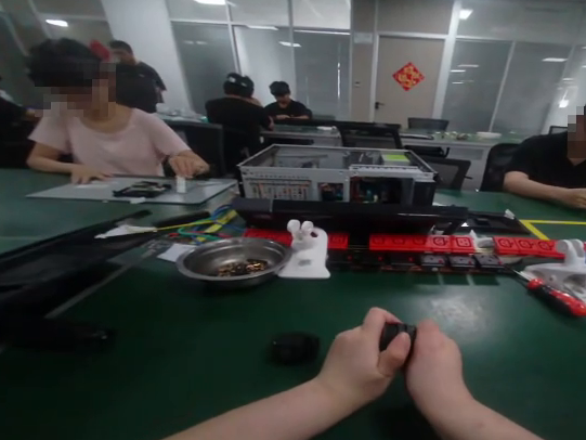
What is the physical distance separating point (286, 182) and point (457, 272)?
423mm

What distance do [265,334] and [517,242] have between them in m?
0.48

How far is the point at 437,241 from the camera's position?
58.0 centimetres

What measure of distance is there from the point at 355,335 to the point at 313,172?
0.51 m

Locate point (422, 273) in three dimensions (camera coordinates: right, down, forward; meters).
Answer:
(0.221, 0.122, 0.544)

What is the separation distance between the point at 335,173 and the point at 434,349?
21.01 inches

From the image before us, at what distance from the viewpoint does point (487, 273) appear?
1.738ft

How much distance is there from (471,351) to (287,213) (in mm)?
465

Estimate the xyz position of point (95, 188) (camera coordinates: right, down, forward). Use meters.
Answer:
(-0.546, -0.110, 1.179)

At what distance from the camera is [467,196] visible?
1.17m

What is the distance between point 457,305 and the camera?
45.1cm

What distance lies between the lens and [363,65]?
17.922 ft

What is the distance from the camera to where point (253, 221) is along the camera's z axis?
0.65 m

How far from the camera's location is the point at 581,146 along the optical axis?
3.429 ft

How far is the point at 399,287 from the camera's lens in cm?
51.9

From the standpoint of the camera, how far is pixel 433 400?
21.8 centimetres

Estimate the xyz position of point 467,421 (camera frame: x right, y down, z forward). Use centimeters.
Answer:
(11.9, 18.9, 19.7)

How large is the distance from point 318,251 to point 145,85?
257.78 inches
